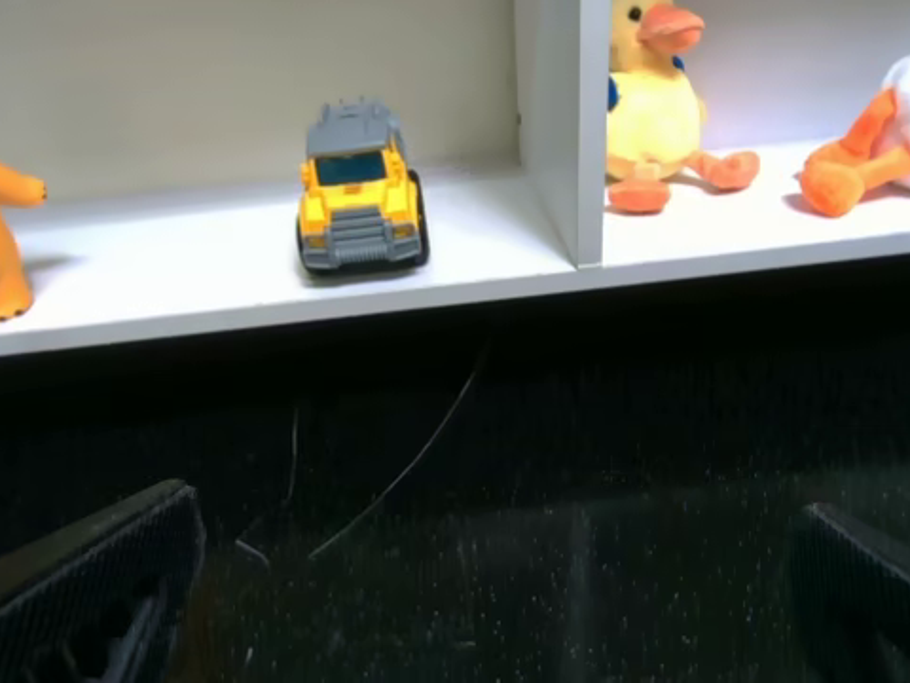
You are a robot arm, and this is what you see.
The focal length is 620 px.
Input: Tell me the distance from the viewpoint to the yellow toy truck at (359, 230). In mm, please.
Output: about 283 mm
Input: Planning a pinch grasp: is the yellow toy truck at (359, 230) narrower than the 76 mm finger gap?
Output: yes
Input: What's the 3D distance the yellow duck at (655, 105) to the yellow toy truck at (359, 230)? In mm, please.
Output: about 184 mm
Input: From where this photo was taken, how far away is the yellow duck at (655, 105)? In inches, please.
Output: about 13 in
